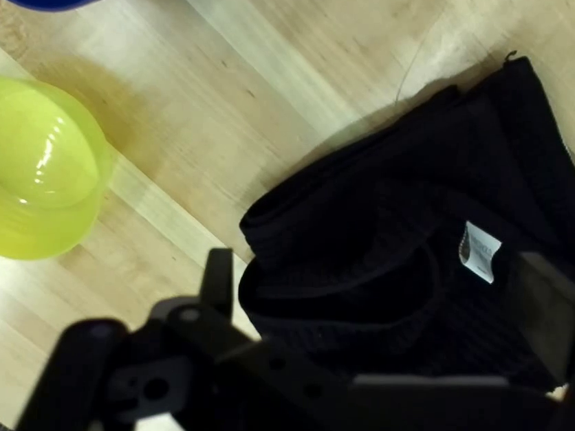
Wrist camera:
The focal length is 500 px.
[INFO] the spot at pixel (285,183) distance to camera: 0.33 m
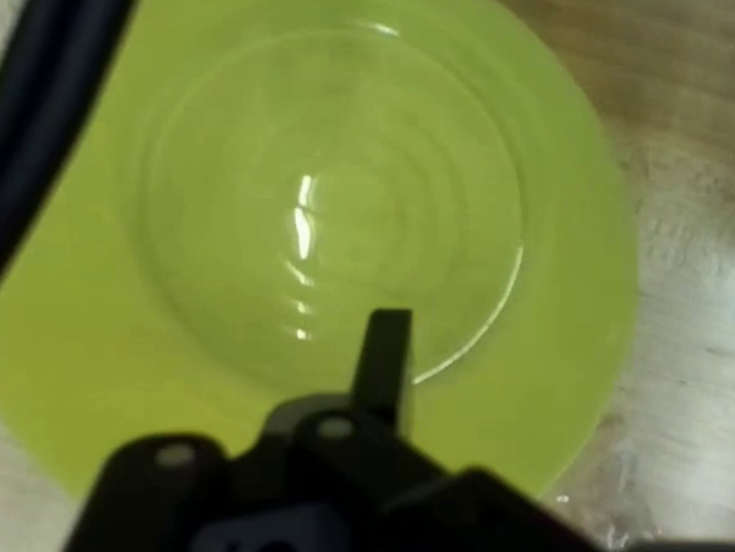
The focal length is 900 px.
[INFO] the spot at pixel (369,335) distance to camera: 0.15 m
